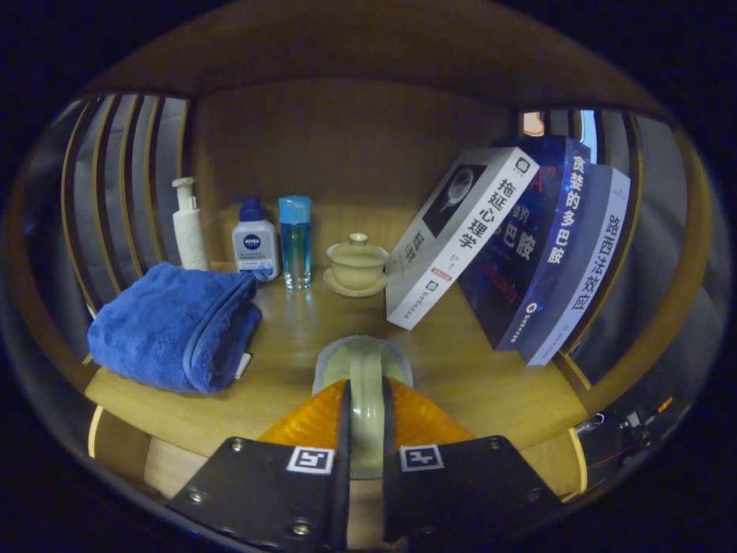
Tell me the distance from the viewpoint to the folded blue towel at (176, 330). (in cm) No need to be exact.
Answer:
The depth of the folded blue towel at (176, 330) is 16 centimeters.
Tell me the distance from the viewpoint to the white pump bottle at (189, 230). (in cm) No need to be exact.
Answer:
The depth of the white pump bottle at (189, 230) is 28 centimeters.
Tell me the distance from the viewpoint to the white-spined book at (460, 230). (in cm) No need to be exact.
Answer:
The depth of the white-spined book at (460, 230) is 22 centimeters.
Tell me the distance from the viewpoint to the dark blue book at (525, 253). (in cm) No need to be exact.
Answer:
The depth of the dark blue book at (525, 253) is 21 centimeters.
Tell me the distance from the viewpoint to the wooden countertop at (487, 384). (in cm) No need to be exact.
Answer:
The depth of the wooden countertop at (487, 384) is 21 centimeters.
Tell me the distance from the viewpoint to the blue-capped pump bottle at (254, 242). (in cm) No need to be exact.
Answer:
The depth of the blue-capped pump bottle at (254, 242) is 32 centimeters.
